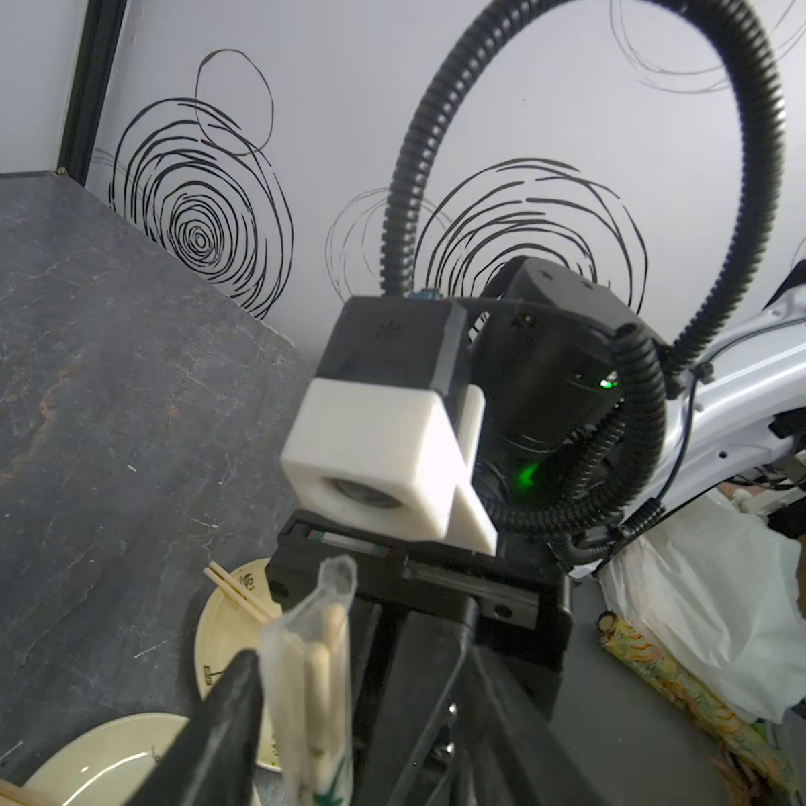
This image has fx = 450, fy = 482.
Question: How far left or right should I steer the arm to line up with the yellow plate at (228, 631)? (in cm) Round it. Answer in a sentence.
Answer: The horizontal offset in the image from the tool tip to the yellow plate at (228, 631) is 10cm left.

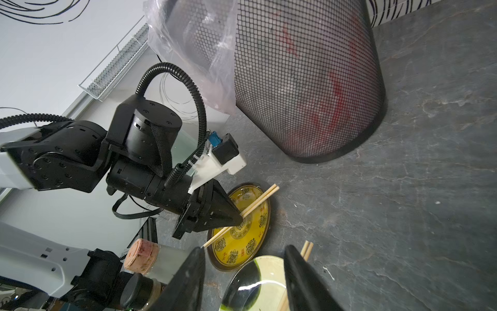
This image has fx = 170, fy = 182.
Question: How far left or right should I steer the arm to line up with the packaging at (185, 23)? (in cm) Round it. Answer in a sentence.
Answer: The horizontal offset in the image from the tool tip to the packaging at (185, 23) is 5cm left.

